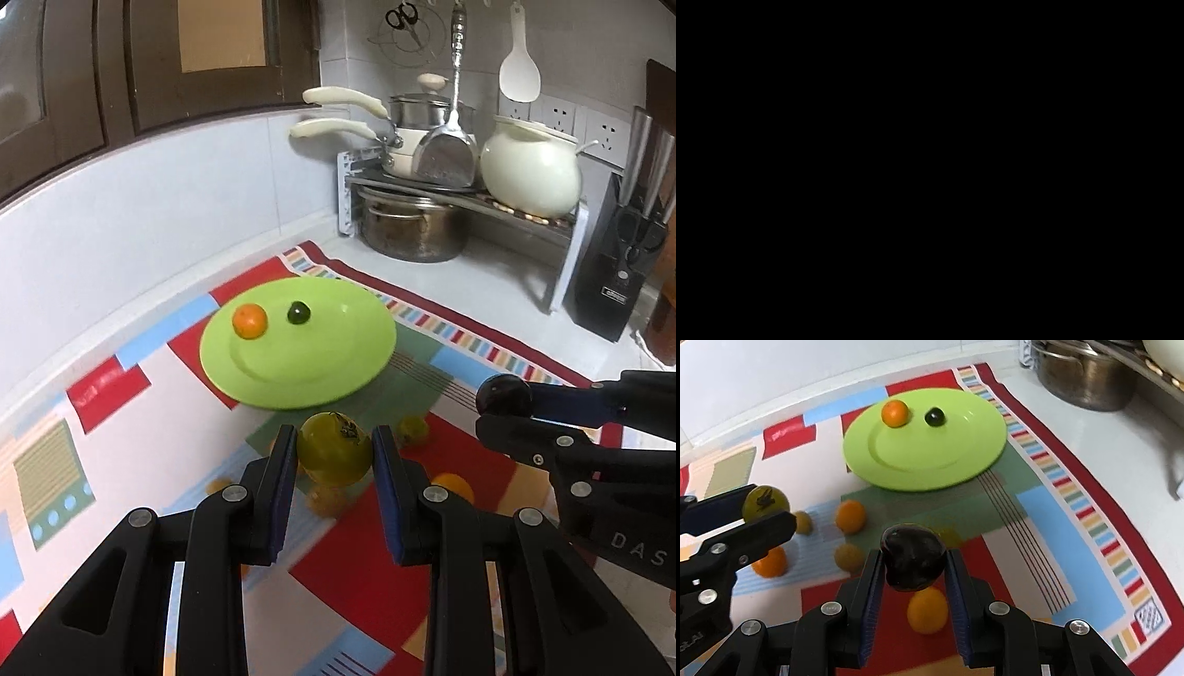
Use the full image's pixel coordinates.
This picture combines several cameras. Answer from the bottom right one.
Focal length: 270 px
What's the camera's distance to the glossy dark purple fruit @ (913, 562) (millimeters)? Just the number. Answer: 103
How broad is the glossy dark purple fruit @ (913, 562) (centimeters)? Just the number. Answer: 2.6
